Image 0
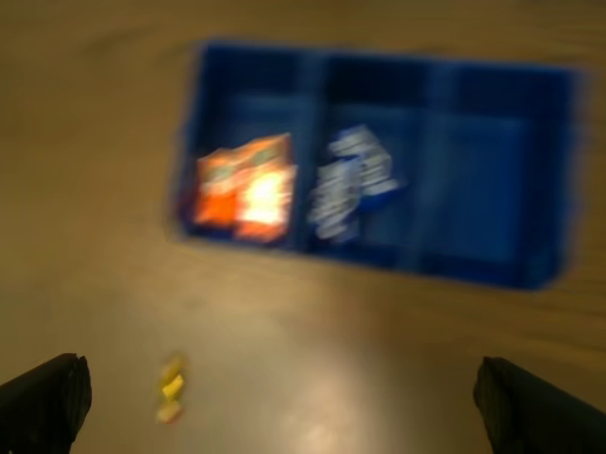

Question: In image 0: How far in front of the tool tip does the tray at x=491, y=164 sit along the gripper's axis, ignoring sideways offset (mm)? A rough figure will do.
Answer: It's 290 millimetres.

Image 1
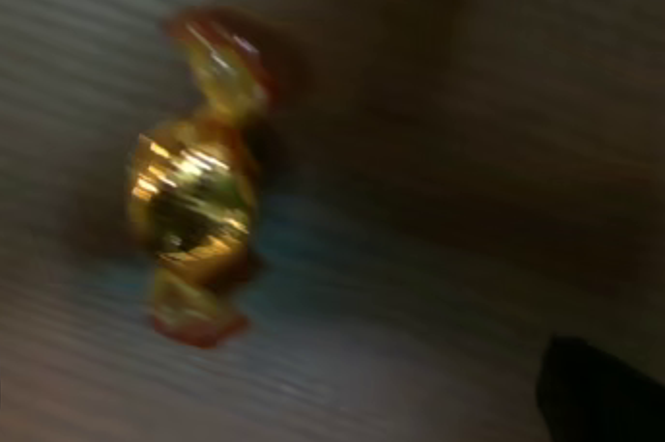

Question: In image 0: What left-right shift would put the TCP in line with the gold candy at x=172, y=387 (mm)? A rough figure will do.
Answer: 110 millimetres left, approximately.

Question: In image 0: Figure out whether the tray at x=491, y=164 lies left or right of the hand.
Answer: Confirmed: right.

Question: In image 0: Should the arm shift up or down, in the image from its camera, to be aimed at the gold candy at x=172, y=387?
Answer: Down from the camera's view.

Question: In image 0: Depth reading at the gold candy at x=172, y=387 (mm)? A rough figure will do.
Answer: Somewhere near 383 millimetres.

